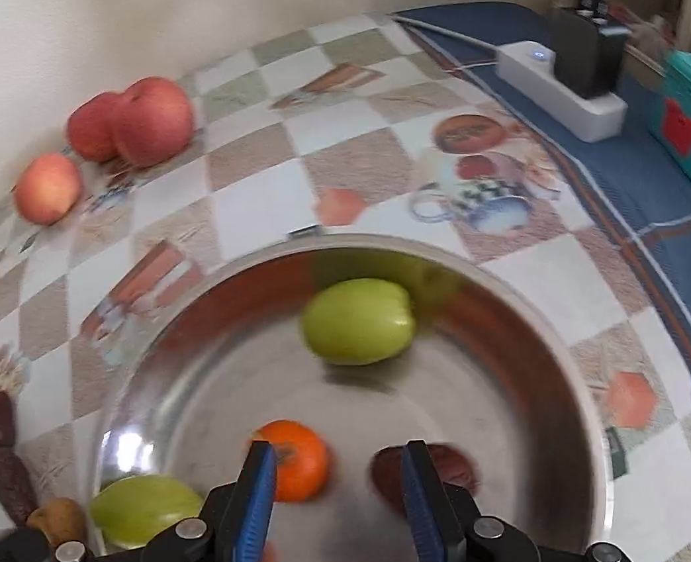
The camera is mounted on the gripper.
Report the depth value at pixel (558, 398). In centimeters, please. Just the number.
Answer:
14.5
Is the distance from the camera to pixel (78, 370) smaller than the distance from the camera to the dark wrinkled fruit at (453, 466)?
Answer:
no
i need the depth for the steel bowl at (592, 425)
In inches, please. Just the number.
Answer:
5.1
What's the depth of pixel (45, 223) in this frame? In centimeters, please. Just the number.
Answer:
31.4
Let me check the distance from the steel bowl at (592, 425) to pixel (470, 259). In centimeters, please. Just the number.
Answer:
11.1
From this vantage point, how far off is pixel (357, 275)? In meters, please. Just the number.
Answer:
0.199
